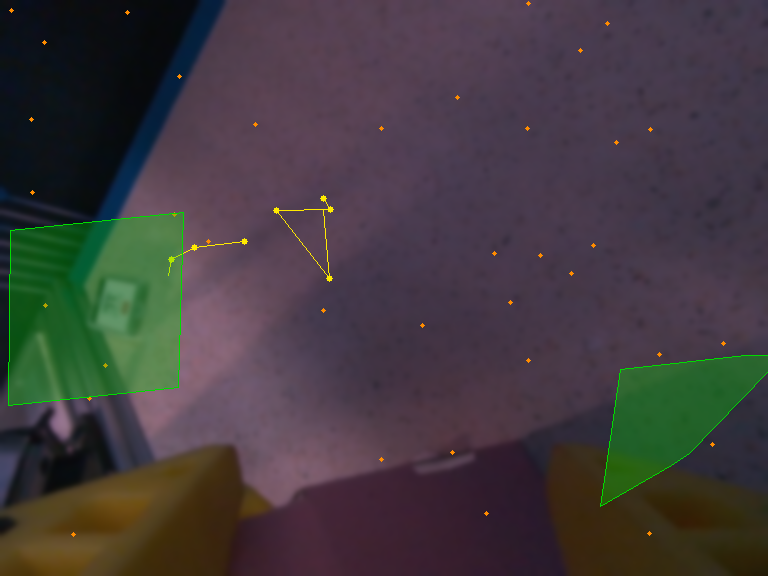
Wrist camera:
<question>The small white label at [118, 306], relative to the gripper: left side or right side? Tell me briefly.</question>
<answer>Going by the photo, left.</answer>
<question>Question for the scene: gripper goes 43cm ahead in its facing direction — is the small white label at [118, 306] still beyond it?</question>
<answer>No.</answer>
